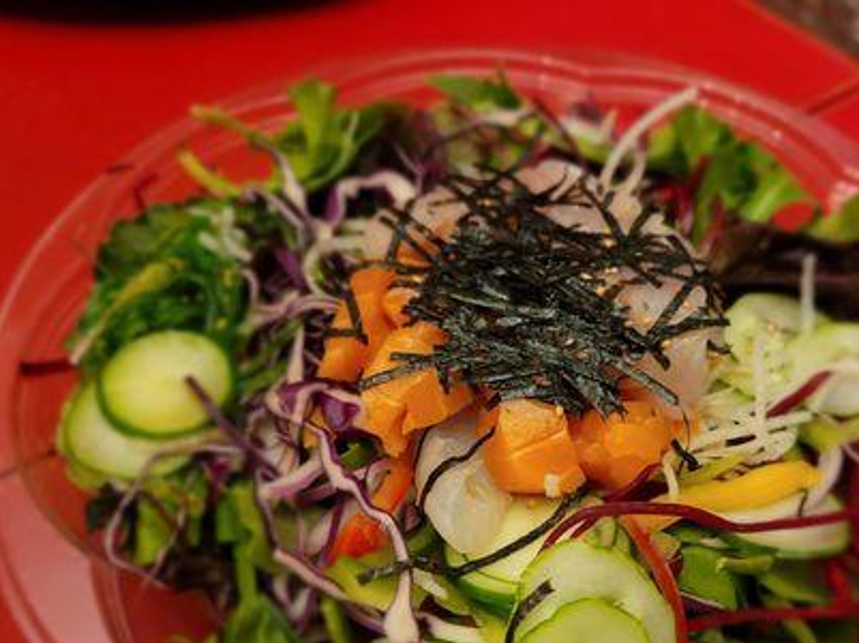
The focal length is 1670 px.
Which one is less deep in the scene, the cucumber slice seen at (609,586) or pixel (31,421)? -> cucumber slice seen at (609,586)
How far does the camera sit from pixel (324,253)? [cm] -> 45.0
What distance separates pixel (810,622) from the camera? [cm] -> 41.6
